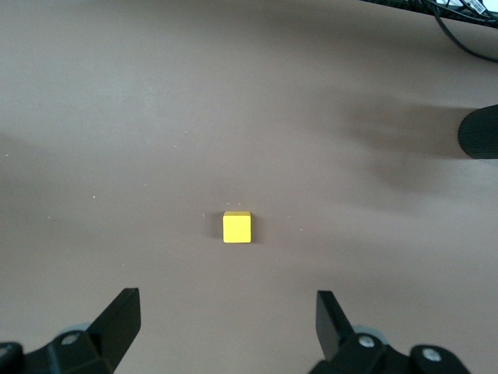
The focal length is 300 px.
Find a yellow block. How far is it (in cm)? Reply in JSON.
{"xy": [236, 221], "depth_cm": 54.1}
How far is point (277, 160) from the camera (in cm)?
57.7
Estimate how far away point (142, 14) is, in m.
0.55
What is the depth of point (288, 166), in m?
0.58
